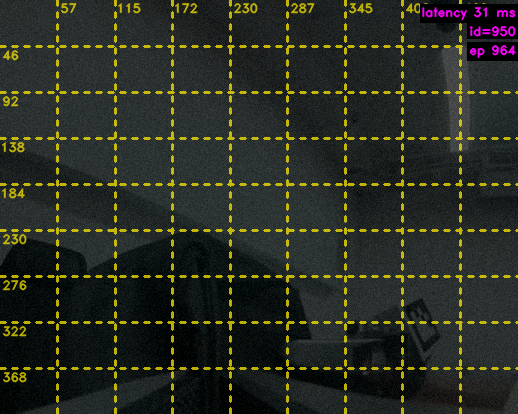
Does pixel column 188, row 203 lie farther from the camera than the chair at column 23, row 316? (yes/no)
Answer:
yes
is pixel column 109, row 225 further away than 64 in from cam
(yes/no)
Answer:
no
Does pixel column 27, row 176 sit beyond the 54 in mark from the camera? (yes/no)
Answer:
no
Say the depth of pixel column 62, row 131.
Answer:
30.3 in
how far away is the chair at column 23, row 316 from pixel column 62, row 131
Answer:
32.6 in
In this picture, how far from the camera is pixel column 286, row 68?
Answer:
85.4 in
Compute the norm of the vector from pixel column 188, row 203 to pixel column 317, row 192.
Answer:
68.3 in
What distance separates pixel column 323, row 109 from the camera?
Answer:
100.9 in
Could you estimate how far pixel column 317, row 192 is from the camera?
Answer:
103.0 in
